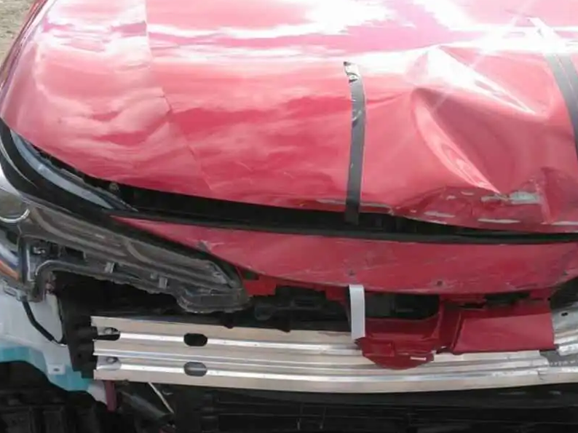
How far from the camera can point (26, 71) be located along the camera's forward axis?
246 centimetres

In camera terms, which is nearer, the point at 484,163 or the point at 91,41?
the point at 484,163

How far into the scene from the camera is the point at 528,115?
6.97ft

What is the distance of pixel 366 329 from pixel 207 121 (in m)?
0.55

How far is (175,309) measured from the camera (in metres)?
2.12

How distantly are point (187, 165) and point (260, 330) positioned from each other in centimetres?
37

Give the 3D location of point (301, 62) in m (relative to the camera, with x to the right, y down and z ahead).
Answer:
(0.03, -0.35, 2.32)

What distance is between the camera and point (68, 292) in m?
2.15

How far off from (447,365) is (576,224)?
40 centimetres

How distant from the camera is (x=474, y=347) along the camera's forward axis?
2.04 meters

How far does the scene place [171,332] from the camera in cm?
207

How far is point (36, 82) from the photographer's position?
2382 millimetres

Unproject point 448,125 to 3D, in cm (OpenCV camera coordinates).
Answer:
(34, -19, 210)

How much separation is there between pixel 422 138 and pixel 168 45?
73 centimetres

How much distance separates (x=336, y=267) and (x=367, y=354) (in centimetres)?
20

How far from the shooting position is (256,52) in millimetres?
2391

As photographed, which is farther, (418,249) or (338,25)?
(338,25)

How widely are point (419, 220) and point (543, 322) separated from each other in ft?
1.15

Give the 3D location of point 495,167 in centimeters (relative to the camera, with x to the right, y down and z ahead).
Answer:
(43, -10, 204)

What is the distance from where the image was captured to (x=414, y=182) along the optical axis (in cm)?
197
